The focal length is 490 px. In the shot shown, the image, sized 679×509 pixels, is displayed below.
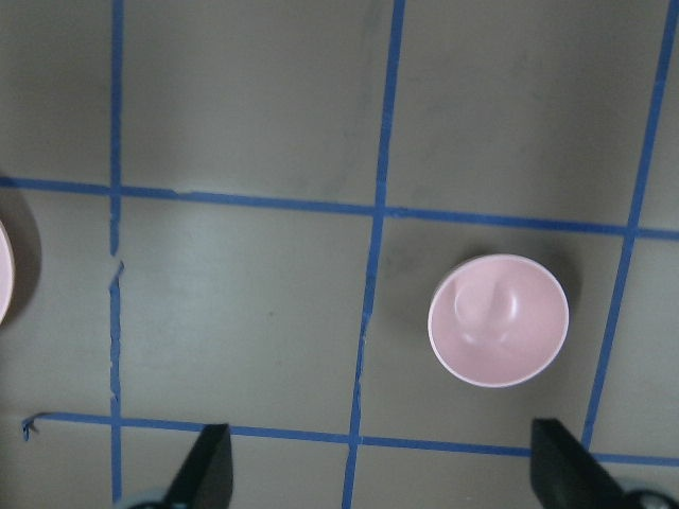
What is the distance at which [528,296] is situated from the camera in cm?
45.6

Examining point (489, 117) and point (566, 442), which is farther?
point (489, 117)

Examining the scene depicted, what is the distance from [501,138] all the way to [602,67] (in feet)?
0.340

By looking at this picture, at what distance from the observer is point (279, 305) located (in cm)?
47.5

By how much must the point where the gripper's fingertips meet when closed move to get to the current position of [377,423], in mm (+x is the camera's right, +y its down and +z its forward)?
(25, 113, 342)

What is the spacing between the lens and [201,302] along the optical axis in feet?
1.558

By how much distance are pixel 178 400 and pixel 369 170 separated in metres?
0.298

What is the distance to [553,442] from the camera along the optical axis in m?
0.131

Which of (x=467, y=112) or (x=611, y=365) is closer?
(x=467, y=112)

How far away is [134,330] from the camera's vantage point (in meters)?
0.481

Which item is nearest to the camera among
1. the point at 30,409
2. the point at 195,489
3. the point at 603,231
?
the point at 195,489

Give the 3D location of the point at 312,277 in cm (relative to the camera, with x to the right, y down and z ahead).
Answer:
(-2.7, 2.0, 46.9)

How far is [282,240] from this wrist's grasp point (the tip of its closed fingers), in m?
0.317

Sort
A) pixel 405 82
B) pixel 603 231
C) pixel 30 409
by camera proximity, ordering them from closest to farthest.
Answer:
pixel 405 82, pixel 603 231, pixel 30 409

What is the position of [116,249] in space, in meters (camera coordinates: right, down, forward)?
(-0.212, -0.006, 0.464)

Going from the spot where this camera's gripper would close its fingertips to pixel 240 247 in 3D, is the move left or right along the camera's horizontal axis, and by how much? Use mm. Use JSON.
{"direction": "left", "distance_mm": 107}

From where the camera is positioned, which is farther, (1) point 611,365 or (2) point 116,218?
(1) point 611,365

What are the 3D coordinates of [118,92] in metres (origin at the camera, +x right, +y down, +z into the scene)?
(-0.196, -0.144, 0.434)

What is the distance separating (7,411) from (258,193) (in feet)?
1.133

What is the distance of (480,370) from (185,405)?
293mm

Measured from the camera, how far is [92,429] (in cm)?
50.4

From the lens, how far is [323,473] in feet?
1.688

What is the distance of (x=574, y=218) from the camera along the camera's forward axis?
0.457 metres

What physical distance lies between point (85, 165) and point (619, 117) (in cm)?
48.2

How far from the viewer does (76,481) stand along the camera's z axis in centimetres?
51.8

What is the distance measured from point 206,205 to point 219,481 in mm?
353

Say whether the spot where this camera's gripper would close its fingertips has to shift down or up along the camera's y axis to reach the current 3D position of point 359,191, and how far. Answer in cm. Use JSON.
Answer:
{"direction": "up", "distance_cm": 11.7}
